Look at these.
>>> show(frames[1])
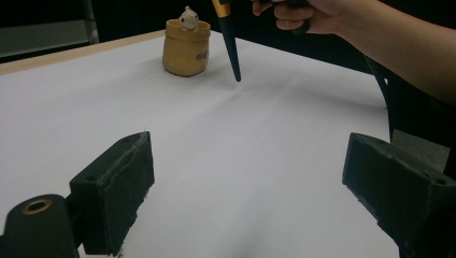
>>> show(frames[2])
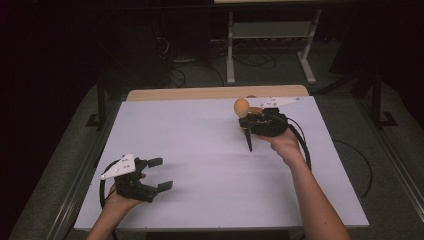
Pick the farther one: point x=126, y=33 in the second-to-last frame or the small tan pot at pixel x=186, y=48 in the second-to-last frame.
The more distant is point x=126, y=33 in the second-to-last frame.
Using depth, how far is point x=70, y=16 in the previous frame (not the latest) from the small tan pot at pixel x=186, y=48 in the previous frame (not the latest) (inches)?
approx 56.2 inches
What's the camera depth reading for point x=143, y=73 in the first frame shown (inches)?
Its depth is about 15.2 inches.
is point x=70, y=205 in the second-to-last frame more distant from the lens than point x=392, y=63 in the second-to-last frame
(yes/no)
no
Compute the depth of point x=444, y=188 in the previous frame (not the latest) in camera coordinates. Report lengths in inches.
Maybe 2.5 inches.
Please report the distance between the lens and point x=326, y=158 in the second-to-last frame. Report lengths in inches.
Approximately 11.0 inches.
